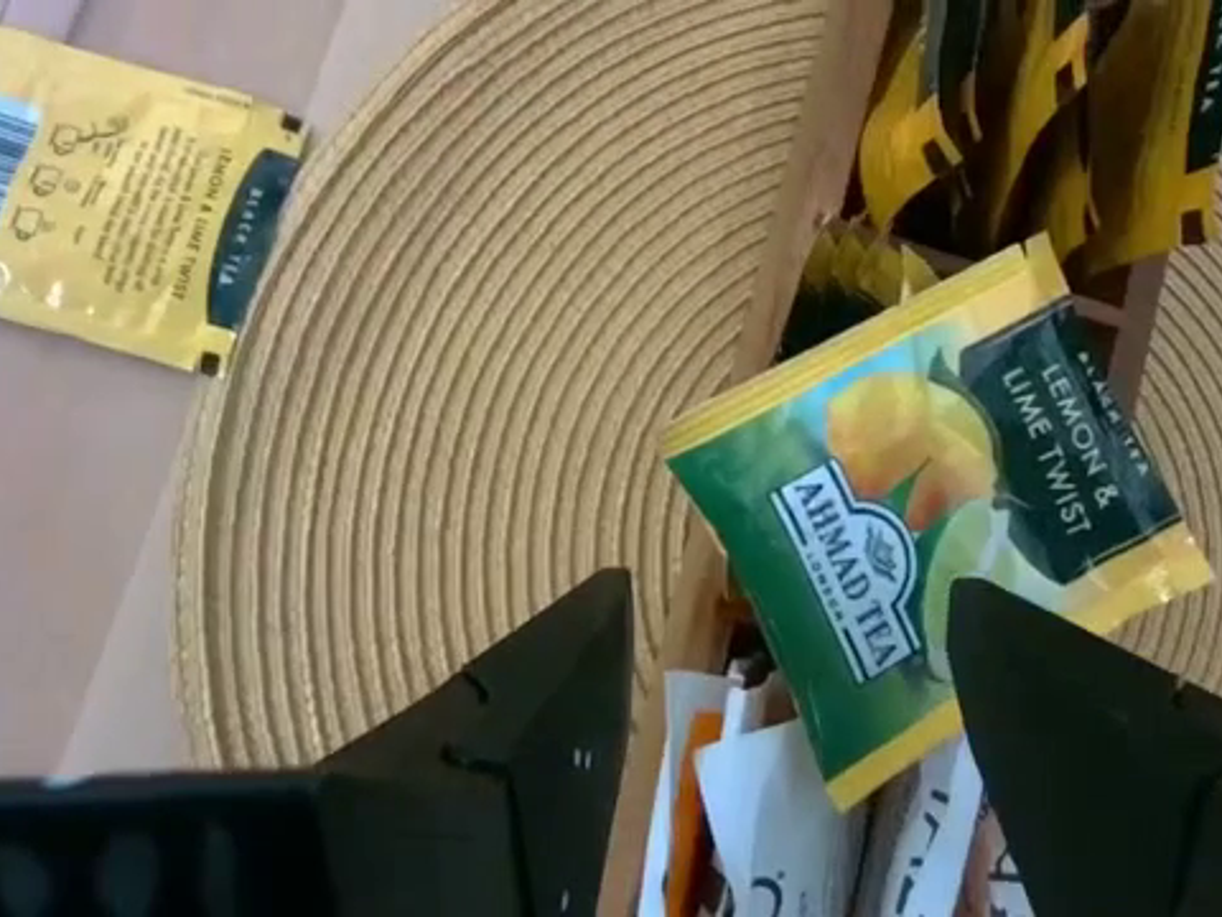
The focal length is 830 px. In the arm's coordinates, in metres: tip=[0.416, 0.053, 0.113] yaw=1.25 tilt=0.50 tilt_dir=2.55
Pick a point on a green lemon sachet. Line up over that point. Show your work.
Green lemon sachet: at (940, 554)
Spot straight below the gripper: (781, 606)
Gap right in the picture: about 0.025 m
Gap up in the picture: about 0.008 m
Picture right, in the arm's axes = (cos(yaw), sin(yaw)) = (cos(1.25), sin(1.25)) = (0.315, 0.949)
Picture up, in the arm's axes = (-sin(yaw), cos(yaw)) = (-0.949, 0.315)
Move = gap right * picture right + gap up * picture up = 0.025 * (0.315, 0.949) + 0.008 * (-0.949, 0.315) = (0.000, 0.026) m
Goal = tip + move = (0.416, 0.053) + (0.000, 0.026) = (0.416, 0.079) m
Length of the move = sqrt(0.000^2 + 0.026^2) = 0.026 m
Lined up before the move (within 0.02 m)? 0.026 >= 0.02, so no
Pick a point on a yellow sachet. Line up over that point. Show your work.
Yellow sachet: at (100, 194)
Spot straight below the gripper: (781, 606)
Gap right in the picture: about -0.142 m
Gap up in the picture: about 0.090 m
Picture right, in the arm's axes = (cos(yaw), sin(yaw)) = (cos(1.25), sin(1.25)) = (0.315, 0.949)
Picture up, in the arm's axes = (-sin(yaw), cos(yaw)) = (-0.949, 0.315)
Move = gap right * picture right + gap up * picture up = -0.142 * (0.315, 0.949) + 0.090 * (-0.949, 0.315) = (-0.130, -0.106) m
Goal = tip + move = (0.416, 0.053) + (-0.130, -0.106) = (0.286, -0.053) m
Length of the move = sqrt((-0.130)^2 + (-0.106)^2) = 0.168 m
Lined up before the move (within 0.02 m)? 0.168 >= 0.02, so no
